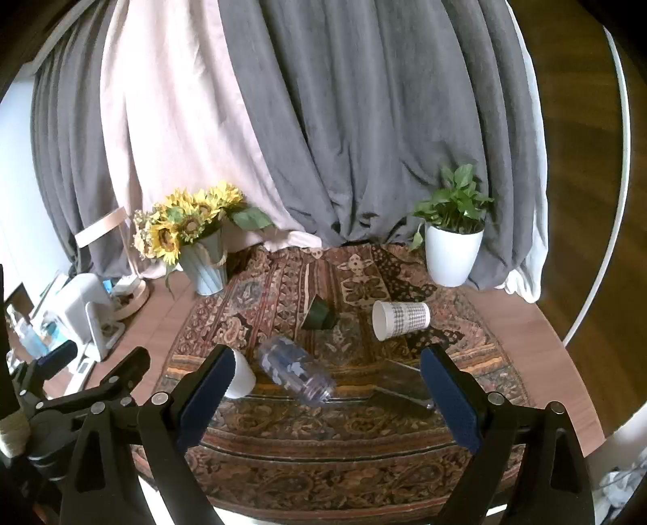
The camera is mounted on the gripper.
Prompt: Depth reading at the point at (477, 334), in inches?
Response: Roughly 16.2 inches from the viewpoint.

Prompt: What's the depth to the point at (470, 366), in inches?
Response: It's about 14.1 inches away.

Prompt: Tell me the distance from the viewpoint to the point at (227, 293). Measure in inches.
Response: It's 23.8 inches away.

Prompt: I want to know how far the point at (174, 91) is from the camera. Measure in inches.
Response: It's 16.2 inches away.

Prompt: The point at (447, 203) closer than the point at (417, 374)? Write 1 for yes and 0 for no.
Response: 0

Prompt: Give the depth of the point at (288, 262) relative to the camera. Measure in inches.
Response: About 27.6 inches from the camera.

